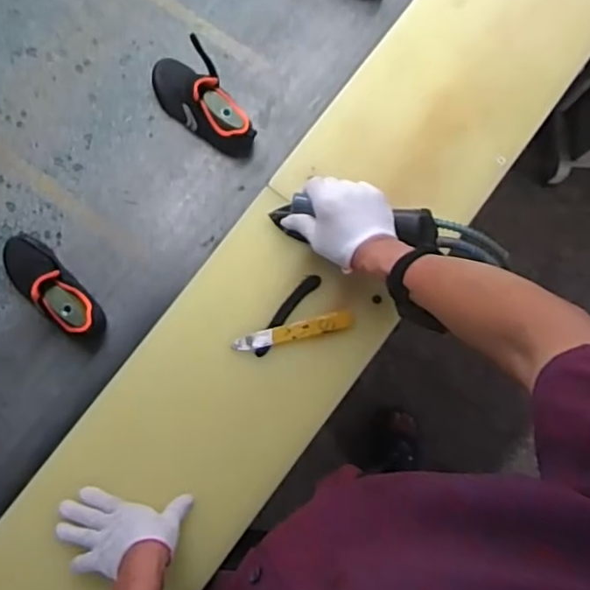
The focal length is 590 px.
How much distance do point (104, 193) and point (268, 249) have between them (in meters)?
0.275

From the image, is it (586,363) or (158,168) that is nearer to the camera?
(586,363)

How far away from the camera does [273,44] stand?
3.114ft

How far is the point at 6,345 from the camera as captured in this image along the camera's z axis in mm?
854

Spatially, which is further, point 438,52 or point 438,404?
point 438,404

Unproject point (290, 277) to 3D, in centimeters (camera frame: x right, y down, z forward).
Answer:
(-0.7, -2.5, 82.4)

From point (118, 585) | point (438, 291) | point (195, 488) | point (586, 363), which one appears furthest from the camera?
point (195, 488)

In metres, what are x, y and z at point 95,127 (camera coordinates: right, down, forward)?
(-0.307, -0.258, 0.897)

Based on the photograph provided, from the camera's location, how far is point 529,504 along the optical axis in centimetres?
33.9

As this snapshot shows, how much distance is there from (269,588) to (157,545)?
28.9 cm

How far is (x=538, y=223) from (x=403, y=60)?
93.0cm

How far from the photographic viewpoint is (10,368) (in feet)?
2.789

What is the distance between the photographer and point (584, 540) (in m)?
0.297

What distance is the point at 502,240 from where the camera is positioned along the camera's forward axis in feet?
5.384

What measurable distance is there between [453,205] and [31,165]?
640 millimetres

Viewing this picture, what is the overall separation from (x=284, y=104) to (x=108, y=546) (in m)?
0.679

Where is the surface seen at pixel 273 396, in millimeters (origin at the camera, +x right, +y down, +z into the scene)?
(-30, 138, 807)

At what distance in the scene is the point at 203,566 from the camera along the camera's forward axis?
76.9 cm

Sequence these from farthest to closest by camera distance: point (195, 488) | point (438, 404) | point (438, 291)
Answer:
1. point (438, 404)
2. point (195, 488)
3. point (438, 291)

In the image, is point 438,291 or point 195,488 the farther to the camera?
point 195,488

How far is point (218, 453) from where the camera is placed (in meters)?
0.798

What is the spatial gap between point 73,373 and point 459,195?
62.8cm

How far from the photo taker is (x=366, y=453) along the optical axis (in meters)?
1.464
